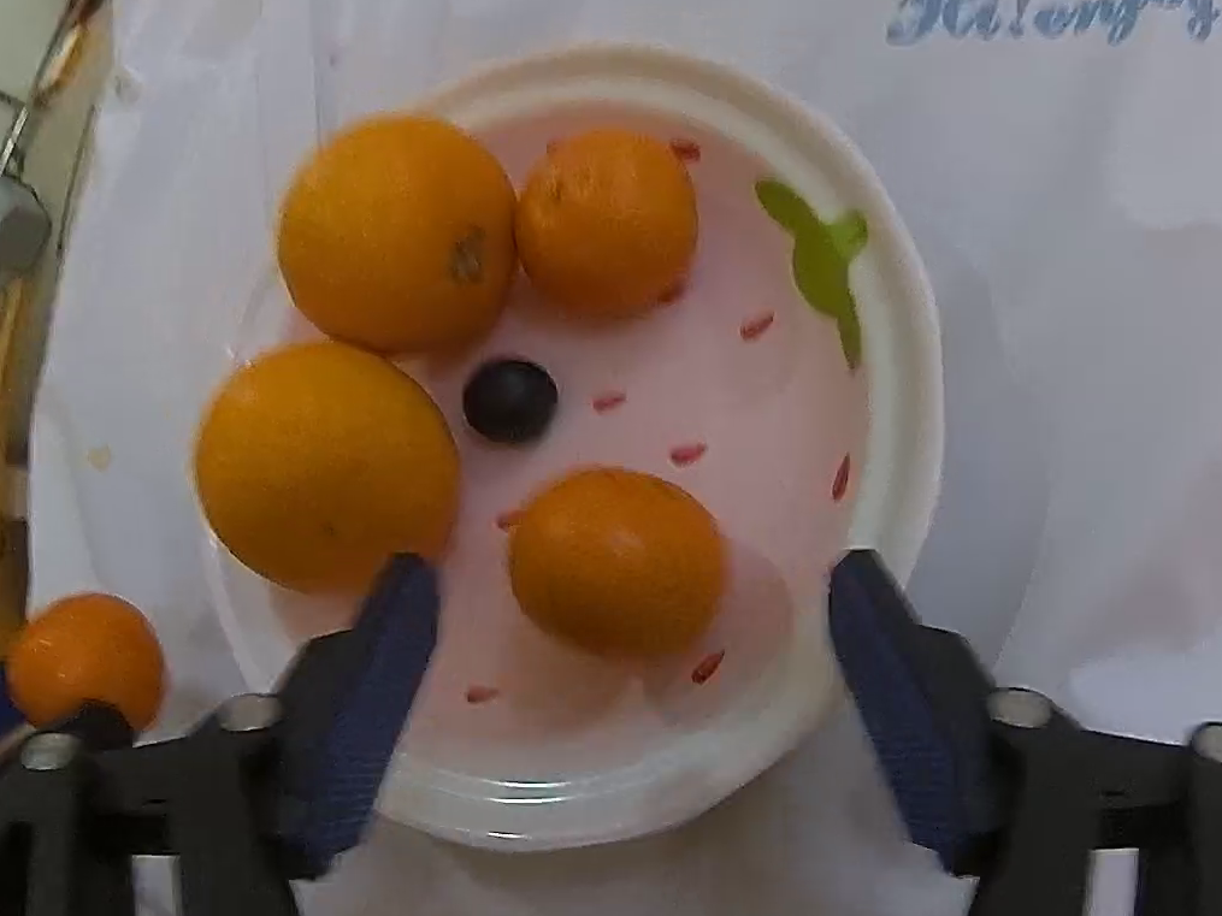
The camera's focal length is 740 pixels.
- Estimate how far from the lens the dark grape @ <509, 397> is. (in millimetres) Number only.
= 177
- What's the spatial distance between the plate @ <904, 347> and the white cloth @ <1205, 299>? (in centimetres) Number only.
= 7
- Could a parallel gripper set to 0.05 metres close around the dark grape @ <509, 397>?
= yes
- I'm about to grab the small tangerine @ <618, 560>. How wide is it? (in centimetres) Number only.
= 4
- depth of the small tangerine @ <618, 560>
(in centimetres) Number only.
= 13
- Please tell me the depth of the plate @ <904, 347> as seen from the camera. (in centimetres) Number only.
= 13
